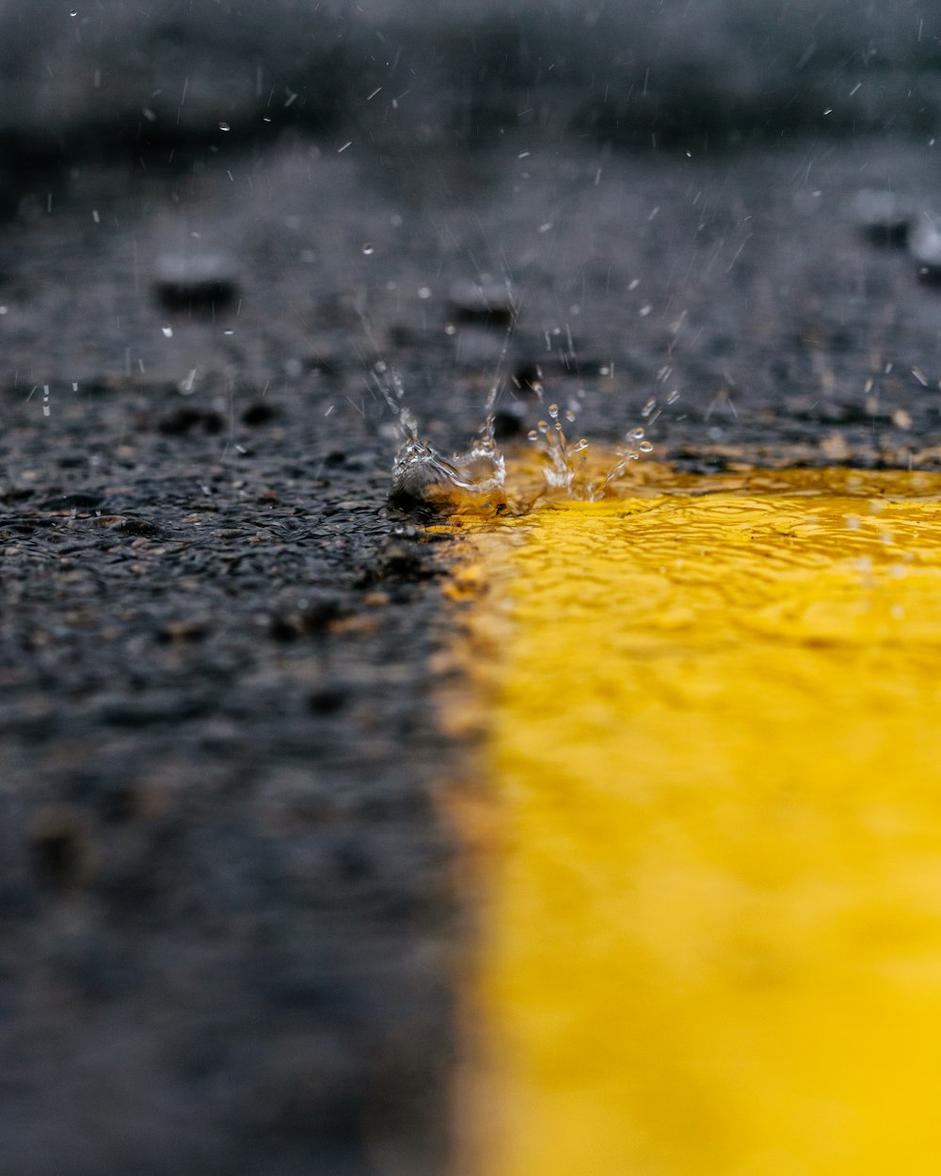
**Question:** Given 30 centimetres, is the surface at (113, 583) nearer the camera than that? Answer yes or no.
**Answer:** yes

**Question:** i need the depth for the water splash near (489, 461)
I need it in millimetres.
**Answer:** 203 millimetres

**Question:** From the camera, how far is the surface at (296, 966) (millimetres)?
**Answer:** 137 millimetres

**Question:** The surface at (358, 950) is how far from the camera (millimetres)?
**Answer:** 138 millimetres

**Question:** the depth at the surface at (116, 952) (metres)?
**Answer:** 0.138 metres

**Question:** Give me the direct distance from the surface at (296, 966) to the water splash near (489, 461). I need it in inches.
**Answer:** 3.2 inches

